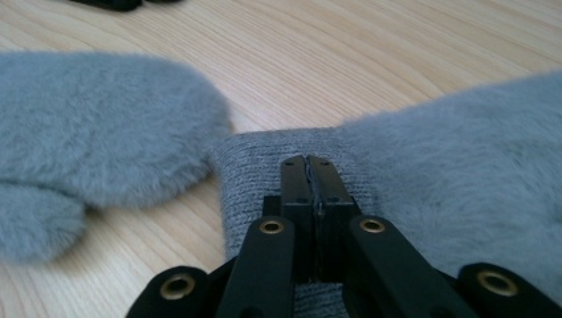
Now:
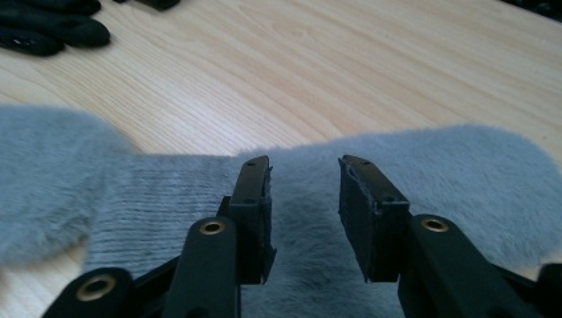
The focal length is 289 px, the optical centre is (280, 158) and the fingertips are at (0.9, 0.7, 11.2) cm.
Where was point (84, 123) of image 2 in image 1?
[185, 72]
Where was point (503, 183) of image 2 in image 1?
out of view
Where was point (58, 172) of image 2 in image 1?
[168, 119]
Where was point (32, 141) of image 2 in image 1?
[141, 87]
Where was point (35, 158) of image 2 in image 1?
[145, 104]
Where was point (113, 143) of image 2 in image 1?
[214, 94]
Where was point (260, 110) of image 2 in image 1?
[346, 62]
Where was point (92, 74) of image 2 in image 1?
[171, 28]
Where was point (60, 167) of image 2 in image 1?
[169, 114]
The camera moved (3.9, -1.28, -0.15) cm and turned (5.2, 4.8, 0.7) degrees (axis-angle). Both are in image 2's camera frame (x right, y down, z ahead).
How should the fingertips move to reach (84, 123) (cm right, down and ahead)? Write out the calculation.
Match in image 1: (185, 72)
Lens distortion: small
Without the rotation = (185, 72) rotated by (-5.2, -4.8, -0.7) degrees = (159, 99)
Parallax in x = 159 - 84 = 75 px
Pixels from centre = 159 - 280 = -121 px
Depth = (focal length · move right - pixels from centre · move ahead) / parallax = (289 · 3.9 - (-121) · (-0.15)) / 75 = (1127.1 - 18.15) / 75 = 1108.95 / 75 = 14.8 cm
Right of the camera ≈ -10.2 cm
Down from the camera ≈ -1.8 cm
Offset = (right, down, depth) - fingertips = (-10.2, -1.8, 14.8) - (0.9, 0.7, 11.2) = (-11.1, -2.5, 3.6) cm
If I closed now, would that point be between the fingertips? no
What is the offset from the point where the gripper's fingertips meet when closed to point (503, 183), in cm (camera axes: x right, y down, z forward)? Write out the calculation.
Match in image 1: out of view, so can't triangulate
Depth by eye ≈ 16.6 cm
Right of the camera = (x - centre x) · depth / focal length = (503 - 280) · 16.6 / 289 = 12.8 cm
Down from the camera = (y - centre y) · depth / focal length = (183 - 158) · 16.6 / 289 = 1.4 cm
Offset = (right, down, depth) - fingertips = (12.8, 1.4, 16.6) - (0.9, 0.7, 11.2) = (11.9, 0.7, 5.4) cm
If I closed now, would that point be between the fingertips? no
